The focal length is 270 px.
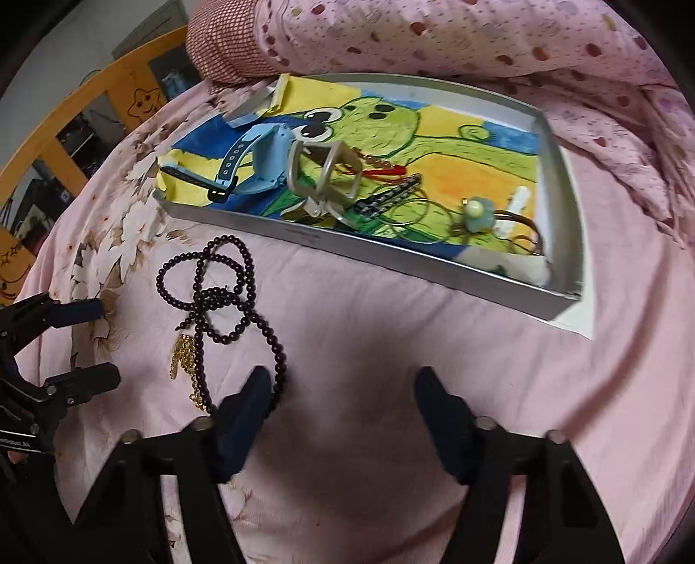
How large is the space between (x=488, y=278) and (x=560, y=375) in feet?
0.252

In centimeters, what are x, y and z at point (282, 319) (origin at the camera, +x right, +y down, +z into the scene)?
(-3.6, 1.1, 15.6)

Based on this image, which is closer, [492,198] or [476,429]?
[476,429]

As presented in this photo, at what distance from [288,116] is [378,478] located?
1.202 feet

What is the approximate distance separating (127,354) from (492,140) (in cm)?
38.4

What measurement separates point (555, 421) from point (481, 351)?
0.064 metres

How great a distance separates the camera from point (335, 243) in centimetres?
15.0

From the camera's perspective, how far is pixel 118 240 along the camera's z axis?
226mm

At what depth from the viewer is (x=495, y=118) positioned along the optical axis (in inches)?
8.34

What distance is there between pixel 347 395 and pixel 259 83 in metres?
0.524

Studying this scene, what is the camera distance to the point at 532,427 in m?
0.104

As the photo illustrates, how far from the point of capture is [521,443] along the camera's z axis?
62 millimetres

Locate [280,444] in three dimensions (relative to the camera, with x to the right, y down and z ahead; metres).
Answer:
(-0.033, 0.076, 0.125)

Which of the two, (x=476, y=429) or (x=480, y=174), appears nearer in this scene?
(x=476, y=429)

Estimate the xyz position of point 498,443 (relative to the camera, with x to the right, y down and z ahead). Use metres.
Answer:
(0.046, 0.042, 0.061)

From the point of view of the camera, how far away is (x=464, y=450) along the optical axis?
65 millimetres

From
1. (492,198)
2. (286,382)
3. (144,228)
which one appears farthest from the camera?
(144,228)

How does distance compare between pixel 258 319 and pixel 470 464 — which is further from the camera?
pixel 258 319

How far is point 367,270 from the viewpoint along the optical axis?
16.0cm

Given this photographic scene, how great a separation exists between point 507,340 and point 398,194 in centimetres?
12.2

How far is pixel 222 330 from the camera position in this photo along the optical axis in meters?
0.159

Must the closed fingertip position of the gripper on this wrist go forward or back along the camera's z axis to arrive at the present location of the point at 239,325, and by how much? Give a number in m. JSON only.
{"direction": "forward", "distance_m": 0.029}

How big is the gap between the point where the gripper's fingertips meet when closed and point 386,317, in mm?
40

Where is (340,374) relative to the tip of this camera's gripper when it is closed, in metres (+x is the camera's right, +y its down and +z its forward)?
(-0.002, 0.002, 0.008)

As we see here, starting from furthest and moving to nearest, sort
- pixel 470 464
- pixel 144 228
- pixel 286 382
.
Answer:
1. pixel 144 228
2. pixel 286 382
3. pixel 470 464

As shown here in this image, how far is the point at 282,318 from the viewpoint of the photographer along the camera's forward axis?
156 mm

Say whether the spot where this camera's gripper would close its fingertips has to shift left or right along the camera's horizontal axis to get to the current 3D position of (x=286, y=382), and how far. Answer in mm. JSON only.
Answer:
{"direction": "left", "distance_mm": 32}
